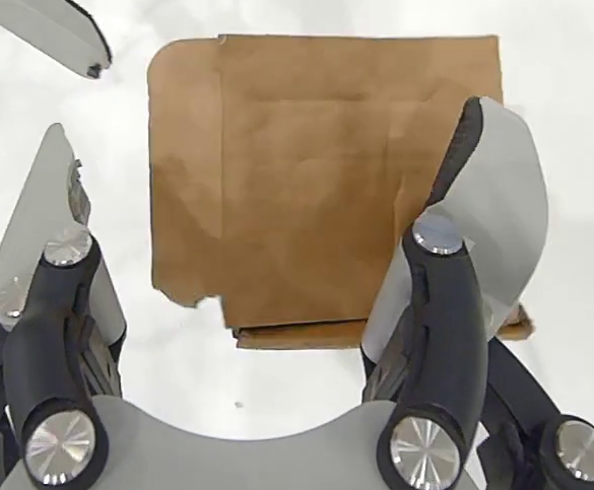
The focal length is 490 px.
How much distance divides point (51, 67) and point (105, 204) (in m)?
0.098

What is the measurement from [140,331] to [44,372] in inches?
8.14

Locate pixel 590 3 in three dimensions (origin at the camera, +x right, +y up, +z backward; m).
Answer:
(0.121, 0.096, -0.183)

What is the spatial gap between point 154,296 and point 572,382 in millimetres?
193

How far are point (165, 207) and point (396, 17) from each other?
0.150 m

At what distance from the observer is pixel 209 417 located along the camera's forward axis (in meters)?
0.262

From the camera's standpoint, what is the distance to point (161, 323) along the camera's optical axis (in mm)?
268

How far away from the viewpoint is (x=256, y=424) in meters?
0.254

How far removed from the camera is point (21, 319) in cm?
8.2

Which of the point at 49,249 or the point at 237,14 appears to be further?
the point at 237,14

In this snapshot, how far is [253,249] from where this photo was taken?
12.6cm

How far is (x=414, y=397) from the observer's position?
0.072 m

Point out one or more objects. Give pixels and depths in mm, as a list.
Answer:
- carton [312,164]: 124 mm

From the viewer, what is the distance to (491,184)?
0.302 ft

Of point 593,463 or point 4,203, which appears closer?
point 593,463

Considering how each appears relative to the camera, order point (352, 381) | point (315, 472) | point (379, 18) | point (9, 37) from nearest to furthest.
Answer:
point (315, 472)
point (379, 18)
point (352, 381)
point (9, 37)

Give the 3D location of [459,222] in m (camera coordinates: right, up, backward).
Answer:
(0.029, 0.004, -0.093)

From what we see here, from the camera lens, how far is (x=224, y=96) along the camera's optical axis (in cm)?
11.8
